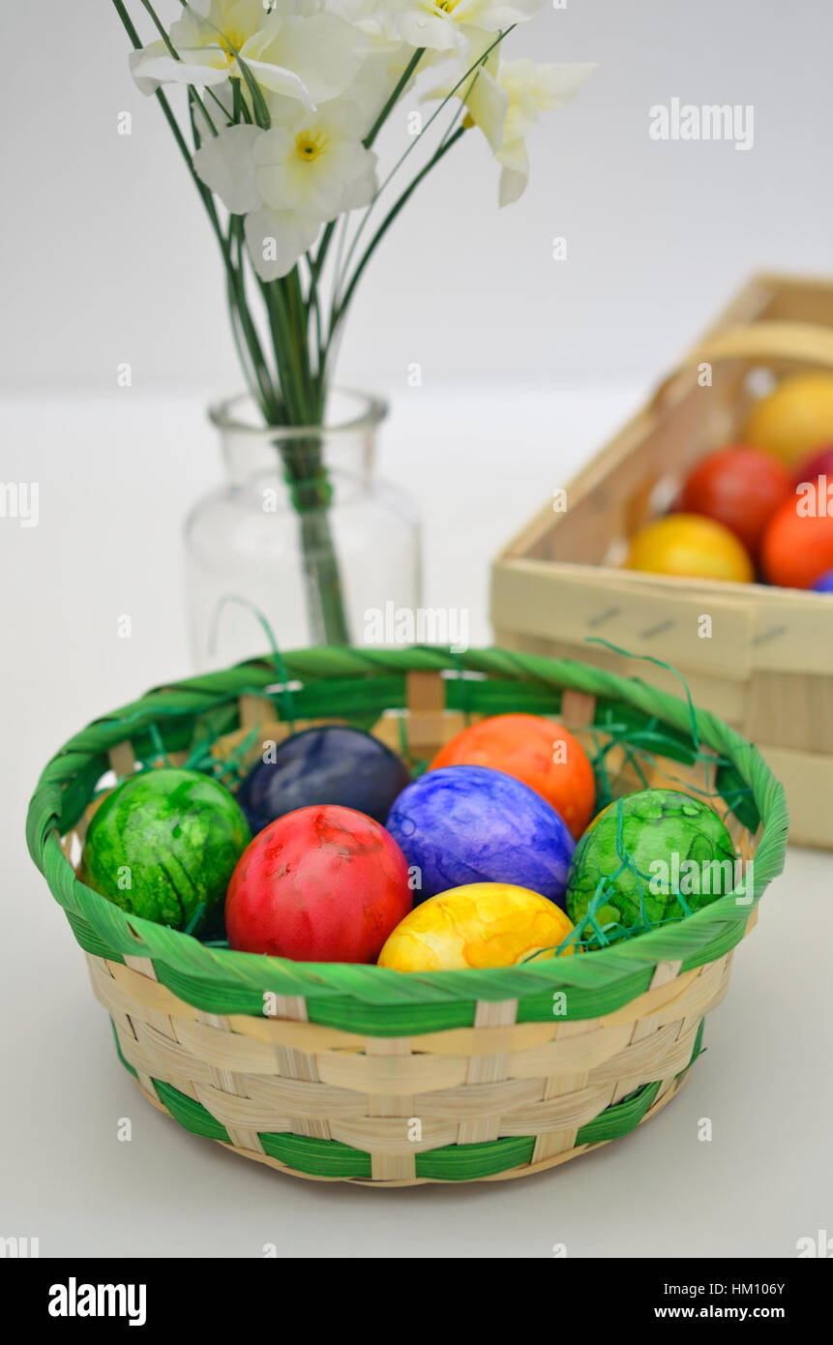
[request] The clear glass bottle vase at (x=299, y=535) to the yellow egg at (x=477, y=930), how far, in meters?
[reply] 0.232
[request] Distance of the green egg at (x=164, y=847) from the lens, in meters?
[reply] 0.616
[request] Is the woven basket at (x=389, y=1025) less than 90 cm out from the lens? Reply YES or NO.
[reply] YES.
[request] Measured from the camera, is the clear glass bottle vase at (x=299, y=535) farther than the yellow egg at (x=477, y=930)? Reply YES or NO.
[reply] YES.
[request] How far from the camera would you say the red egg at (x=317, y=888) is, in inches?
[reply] 23.2
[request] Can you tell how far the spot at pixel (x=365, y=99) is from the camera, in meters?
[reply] 0.625
